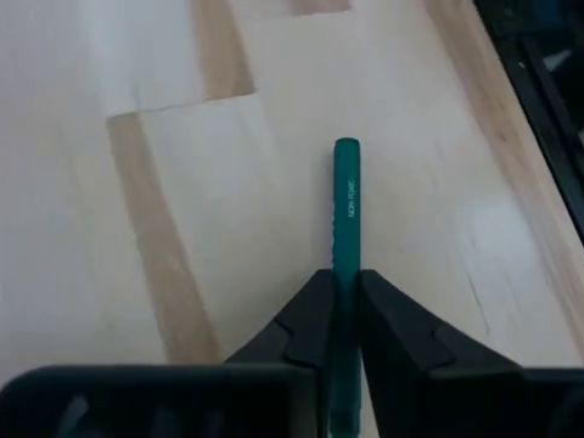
Judging by depth only, is the point at <102, 219> nearer to the viewer than the point at <420, 48>? Write 1 for yes and 0 for no.
Answer: 1
Tell me how far into the scene the point at <79, 121> sits, measured from the camera.
Answer: Approximately 76 mm.
Which is closer to where the photo was taken from, the point at <282, 346> or the point at <462, 232>?
Answer: The point at <282, 346>.
Estimate the real-world distance between the point at <102, 219> and the point at <155, 242>.
Answer: Approximately 10 mm.
Find the depth of the point at <3, 215>.
Answer: Approximately 71 mm.
the depth at the point at <155, 242>?
Answer: Approximately 76 mm.
So how far is the point at <3, 215> from the point at <462, 232>?
Answer: Approximately 90 mm.
From the point at <420, 48>, how far is the point at <79, 121>?
Answer: Approximately 79 mm.
